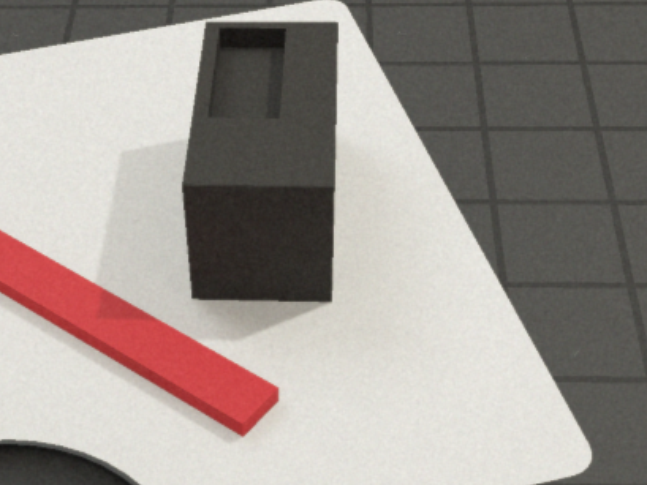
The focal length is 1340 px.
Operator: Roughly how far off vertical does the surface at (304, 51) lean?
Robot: around 90°
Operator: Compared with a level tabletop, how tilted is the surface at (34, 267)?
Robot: around 0°
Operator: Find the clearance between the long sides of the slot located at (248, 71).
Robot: around 0.032 metres
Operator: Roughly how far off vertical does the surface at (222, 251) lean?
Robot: around 0°
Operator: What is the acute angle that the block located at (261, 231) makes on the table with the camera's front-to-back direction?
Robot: around 1°
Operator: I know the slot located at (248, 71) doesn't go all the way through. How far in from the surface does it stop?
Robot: around 0.011 metres
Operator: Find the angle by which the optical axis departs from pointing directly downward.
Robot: around 47°
